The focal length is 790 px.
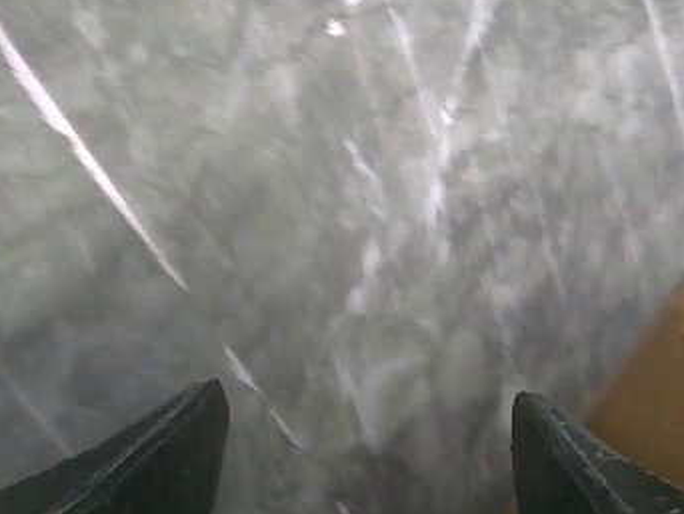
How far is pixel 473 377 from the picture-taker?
18.7cm

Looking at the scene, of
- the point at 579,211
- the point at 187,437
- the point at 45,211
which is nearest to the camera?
the point at 187,437

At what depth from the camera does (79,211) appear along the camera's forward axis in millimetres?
152

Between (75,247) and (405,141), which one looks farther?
(405,141)

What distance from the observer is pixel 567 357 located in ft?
0.668

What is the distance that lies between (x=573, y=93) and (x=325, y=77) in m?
0.083

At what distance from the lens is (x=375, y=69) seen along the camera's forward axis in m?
0.194

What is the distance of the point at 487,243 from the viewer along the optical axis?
19.9cm

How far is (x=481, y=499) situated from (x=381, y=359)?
42 mm

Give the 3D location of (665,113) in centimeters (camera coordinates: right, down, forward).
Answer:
(10.4, -4.6, 24.8)

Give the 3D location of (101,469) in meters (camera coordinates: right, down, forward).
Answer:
(-0.031, 0.027, 0.101)

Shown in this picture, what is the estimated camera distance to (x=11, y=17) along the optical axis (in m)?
0.154

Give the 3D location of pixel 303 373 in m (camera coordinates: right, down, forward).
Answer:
(-0.008, 0.025, 0.166)

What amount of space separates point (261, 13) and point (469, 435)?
0.108 m

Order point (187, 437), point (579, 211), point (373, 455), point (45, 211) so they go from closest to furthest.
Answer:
point (187, 437), point (45, 211), point (373, 455), point (579, 211)

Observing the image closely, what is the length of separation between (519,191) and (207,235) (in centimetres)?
8.9

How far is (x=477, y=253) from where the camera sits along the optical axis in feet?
0.645

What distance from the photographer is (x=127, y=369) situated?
0.488ft

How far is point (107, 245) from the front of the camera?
0.500 feet

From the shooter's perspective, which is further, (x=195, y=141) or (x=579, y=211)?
(x=579, y=211)

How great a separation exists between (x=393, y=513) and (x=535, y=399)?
0.169 ft

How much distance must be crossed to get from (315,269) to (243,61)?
48 mm

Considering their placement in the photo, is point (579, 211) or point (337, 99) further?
point (579, 211)
